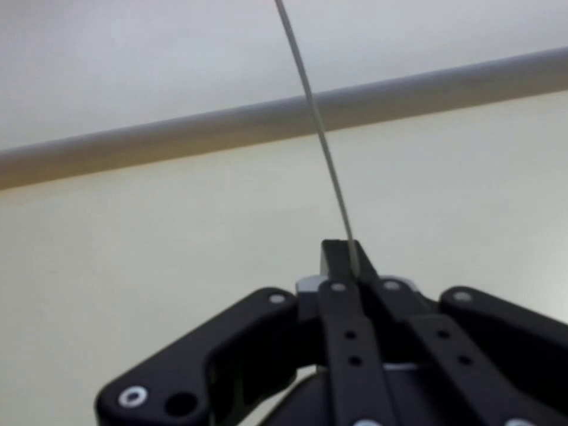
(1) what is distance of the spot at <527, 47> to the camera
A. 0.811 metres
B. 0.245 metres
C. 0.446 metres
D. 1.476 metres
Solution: B
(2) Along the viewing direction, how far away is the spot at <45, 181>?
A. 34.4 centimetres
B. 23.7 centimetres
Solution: B
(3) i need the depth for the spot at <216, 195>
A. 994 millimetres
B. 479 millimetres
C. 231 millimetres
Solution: C
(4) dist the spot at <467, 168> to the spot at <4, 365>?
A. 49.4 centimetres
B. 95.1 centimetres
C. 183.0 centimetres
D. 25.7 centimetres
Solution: D
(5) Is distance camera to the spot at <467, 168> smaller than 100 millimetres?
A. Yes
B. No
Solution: B
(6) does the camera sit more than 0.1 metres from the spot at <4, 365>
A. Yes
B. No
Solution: A
